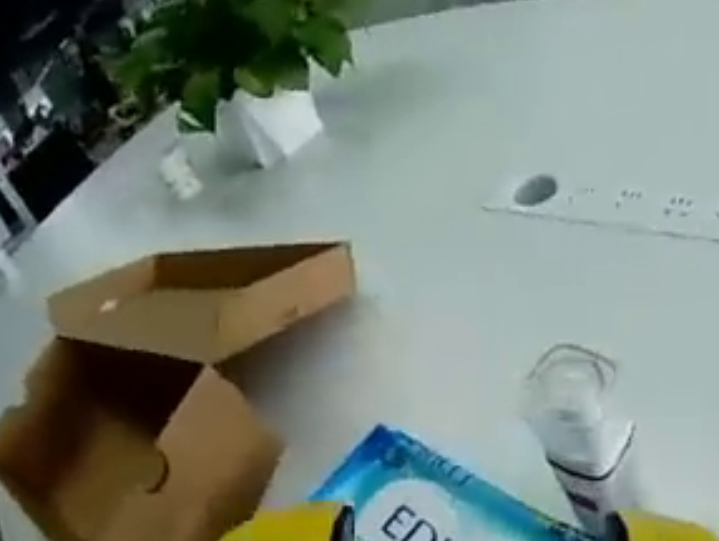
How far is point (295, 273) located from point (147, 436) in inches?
8.72

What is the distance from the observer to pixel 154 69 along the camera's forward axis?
0.682 meters

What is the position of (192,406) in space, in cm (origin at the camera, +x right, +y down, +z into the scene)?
(-10.2, 7.9, 30.1)

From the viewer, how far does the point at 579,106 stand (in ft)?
1.696

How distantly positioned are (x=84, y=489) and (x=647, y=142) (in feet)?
2.026

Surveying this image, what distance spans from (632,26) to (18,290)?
1330 mm

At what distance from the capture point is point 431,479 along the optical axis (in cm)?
25.1

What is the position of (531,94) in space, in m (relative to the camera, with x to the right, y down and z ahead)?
(0.199, -0.211, 0.584)

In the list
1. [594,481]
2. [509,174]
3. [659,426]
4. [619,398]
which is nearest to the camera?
[594,481]

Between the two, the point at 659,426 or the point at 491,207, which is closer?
the point at 659,426

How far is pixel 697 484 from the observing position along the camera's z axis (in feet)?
0.676

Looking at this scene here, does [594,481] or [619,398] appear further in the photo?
[619,398]

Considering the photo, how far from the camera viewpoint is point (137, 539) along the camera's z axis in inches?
10.15

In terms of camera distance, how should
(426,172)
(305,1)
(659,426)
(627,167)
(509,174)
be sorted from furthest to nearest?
(305,1), (426,172), (509,174), (627,167), (659,426)

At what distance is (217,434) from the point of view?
31.3 centimetres

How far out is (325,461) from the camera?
336mm

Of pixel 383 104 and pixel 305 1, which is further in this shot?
pixel 383 104

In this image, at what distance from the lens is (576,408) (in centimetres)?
15.4

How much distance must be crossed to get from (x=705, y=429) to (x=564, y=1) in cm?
86.5

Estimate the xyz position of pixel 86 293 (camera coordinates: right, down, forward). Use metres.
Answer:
(-0.299, 0.024, 0.524)

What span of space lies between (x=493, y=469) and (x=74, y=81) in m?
6.455

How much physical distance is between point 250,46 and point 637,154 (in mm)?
490

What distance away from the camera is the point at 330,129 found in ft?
2.571
